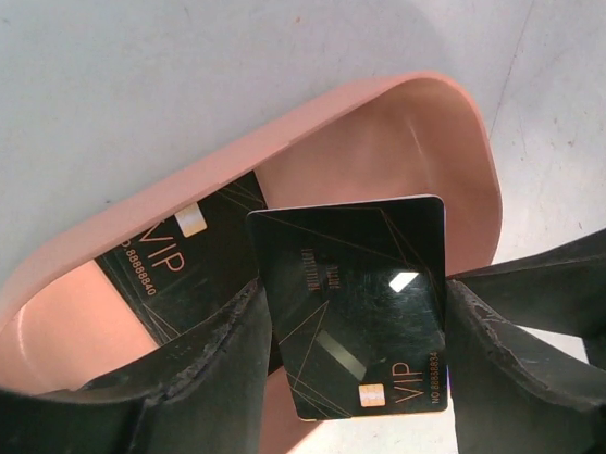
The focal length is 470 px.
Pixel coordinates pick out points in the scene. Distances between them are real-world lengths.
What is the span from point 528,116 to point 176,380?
252 millimetres

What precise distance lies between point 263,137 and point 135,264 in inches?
2.39

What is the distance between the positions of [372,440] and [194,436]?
7.91 inches

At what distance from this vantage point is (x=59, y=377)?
16.4cm

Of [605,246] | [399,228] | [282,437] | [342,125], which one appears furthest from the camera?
[342,125]

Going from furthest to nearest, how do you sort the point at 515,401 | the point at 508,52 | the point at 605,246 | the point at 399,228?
the point at 508,52 > the point at 605,246 > the point at 399,228 > the point at 515,401

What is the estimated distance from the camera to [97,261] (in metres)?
0.161

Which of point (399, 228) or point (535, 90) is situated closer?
point (399, 228)

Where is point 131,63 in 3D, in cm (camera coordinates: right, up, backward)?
(-5.5, 5.3, -16.1)

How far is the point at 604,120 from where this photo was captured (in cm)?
29.5

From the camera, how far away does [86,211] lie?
16.4cm

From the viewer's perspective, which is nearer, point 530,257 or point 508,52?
point 530,257

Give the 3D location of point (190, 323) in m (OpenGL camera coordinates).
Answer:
(-0.040, -0.035, -0.177)

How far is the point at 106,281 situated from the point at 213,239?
0.122 feet

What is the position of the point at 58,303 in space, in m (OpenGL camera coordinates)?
(-0.077, -0.025, -0.159)

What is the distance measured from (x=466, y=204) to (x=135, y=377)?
170mm

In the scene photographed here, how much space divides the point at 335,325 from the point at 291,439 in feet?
0.184

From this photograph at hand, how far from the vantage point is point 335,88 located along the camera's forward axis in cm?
19.4

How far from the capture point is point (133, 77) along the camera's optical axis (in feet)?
0.533

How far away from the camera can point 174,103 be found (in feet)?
0.557

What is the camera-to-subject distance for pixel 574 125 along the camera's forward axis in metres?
0.281

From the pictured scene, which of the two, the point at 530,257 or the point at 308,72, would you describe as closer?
the point at 530,257

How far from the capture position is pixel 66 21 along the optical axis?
0.497 feet
